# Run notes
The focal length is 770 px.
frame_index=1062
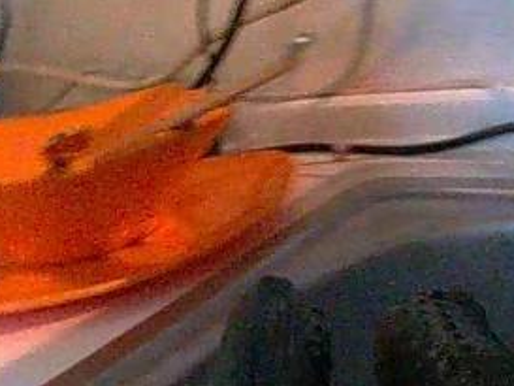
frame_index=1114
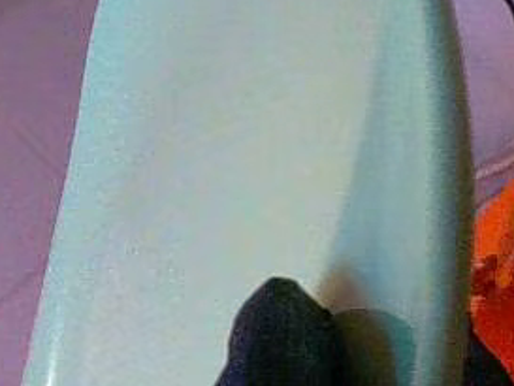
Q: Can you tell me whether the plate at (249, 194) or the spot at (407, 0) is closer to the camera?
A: In the depth comparison of the plate at (249, 194) and the spot at (407, 0), the closer one is the spot at (407, 0).
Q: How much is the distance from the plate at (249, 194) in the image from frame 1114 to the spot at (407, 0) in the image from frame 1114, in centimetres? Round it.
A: Going straight from the plate at (249, 194) in the image from frame 1114 to the spot at (407, 0) in the image from frame 1114 covers 7cm.
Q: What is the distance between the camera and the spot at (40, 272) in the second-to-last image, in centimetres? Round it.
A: Relative to the camera, the spot at (40, 272) in the second-to-last image sits at a depth of 36cm.
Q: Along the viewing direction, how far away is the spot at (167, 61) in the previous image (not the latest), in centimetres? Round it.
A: The depth of the spot at (167, 61) in the previous image (not the latest) is 56cm.
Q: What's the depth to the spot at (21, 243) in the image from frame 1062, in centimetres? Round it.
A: Relative to the camera, the spot at (21, 243) in the image from frame 1062 sits at a depth of 35cm.
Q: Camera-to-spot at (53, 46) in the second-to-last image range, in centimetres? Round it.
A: From the lens, the spot at (53, 46) in the second-to-last image is about 63cm away.
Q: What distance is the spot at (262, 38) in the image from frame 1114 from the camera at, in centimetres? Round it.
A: Looking through the camera, the spot at (262, 38) in the image from frame 1114 is about 15cm away.
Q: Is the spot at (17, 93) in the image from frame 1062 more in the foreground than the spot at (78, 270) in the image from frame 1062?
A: No.
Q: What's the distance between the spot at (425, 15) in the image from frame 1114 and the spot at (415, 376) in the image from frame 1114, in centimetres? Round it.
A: Between the spot at (425, 15) in the image from frame 1114 and the spot at (415, 376) in the image from frame 1114, the distance is 4cm.
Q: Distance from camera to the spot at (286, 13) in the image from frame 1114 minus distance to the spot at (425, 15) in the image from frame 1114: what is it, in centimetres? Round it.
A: Compared with the spot at (425, 15) in the image from frame 1114, the spot at (286, 13) in the image from frame 1114 is farther from the lens by 6cm.
